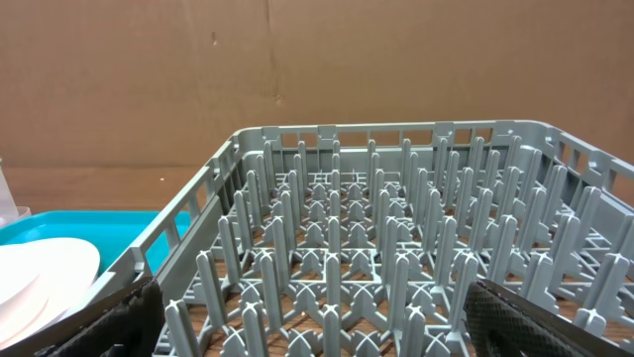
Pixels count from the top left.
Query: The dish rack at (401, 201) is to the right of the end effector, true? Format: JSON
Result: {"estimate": true}
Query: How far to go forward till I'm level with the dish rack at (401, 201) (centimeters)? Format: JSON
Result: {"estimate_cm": 34.0}
